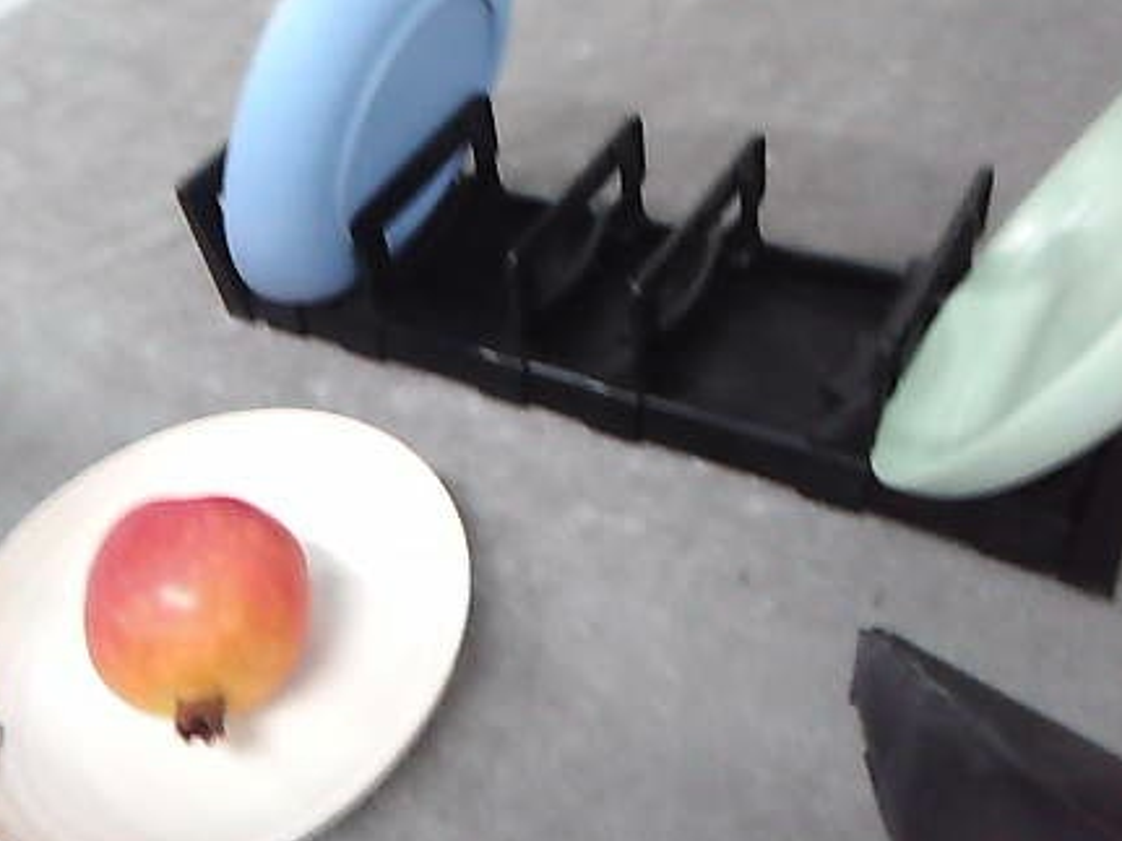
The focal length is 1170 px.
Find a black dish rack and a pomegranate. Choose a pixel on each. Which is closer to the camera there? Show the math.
Black dish rack: at (704, 339), depth: about 49.6 cm
Pomegranate: at (196, 600), depth: about 37.9 cm
Compare the depths: 37.9 < 49.6
Closer: pomegranate
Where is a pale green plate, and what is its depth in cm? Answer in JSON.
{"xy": [1011, 334], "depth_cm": 43.0}
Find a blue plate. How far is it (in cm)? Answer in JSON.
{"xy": [391, 14], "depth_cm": 44.8}
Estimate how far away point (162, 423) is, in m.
0.550
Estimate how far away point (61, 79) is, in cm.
84.3
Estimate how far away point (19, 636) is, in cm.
45.2
